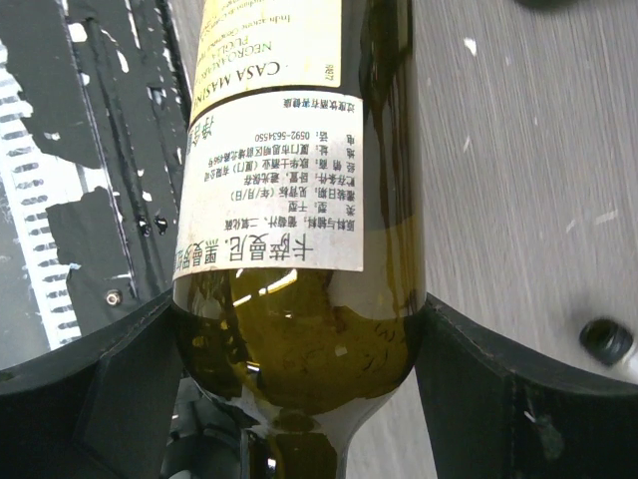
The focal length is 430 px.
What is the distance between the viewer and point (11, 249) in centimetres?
28.1

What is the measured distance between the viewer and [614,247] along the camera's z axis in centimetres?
31.1

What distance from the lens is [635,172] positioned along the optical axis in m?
0.31

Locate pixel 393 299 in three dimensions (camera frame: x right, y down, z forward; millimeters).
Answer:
(18, 14, 104)

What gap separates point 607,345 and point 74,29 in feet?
1.29

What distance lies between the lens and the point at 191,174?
0.12 meters

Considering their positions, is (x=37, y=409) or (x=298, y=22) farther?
(x=298, y=22)

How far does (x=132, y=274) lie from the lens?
28.8 cm

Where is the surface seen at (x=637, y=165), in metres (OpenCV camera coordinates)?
(0.223, -0.052, 0.306)

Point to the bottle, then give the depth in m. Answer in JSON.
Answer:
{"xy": [298, 200], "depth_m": 0.098}

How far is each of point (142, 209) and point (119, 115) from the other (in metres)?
0.06

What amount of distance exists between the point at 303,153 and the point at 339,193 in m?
0.01

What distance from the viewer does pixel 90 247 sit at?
285 millimetres

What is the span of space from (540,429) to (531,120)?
0.28 metres

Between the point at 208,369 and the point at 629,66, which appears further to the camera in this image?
the point at 629,66

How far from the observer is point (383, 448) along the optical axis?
1.027 ft

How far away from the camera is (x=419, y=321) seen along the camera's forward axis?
4.50 inches

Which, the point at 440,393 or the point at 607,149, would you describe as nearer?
the point at 440,393
